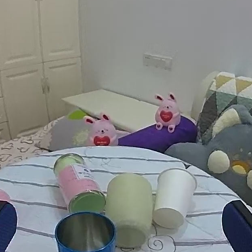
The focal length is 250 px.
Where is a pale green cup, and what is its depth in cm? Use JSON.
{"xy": [128, 208], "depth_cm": 34.7}
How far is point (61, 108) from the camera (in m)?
2.311
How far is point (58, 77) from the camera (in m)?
2.197
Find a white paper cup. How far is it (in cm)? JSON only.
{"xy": [172, 196], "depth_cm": 38.0}
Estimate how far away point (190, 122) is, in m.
1.145
